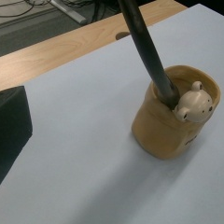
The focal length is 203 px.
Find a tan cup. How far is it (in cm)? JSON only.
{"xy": [172, 121], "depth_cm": 18.7}
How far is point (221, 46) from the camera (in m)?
0.405
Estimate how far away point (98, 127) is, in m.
0.256
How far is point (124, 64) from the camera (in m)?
0.336
